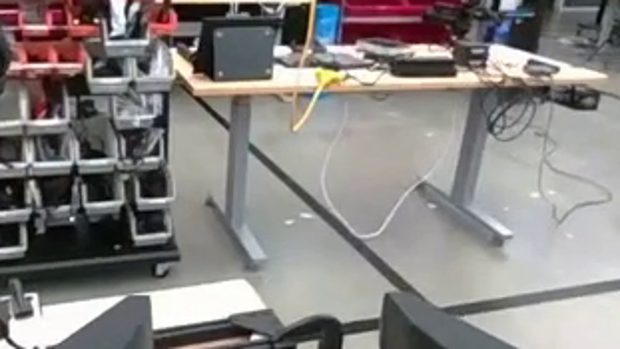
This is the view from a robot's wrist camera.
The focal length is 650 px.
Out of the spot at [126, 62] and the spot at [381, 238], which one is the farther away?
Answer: spot at [381, 238]
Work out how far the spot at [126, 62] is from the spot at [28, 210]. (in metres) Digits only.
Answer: 0.64
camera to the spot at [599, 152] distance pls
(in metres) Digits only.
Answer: 4.38
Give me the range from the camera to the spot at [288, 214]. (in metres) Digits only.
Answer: 3.14
